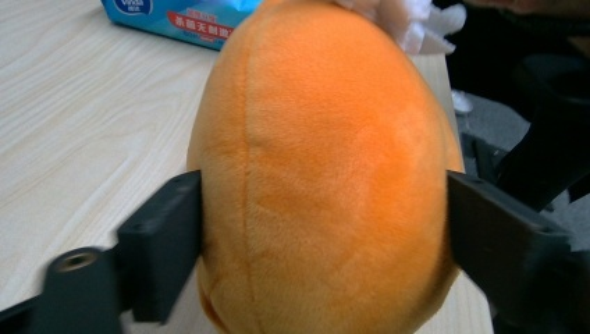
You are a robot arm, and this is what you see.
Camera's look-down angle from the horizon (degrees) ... 48 deg
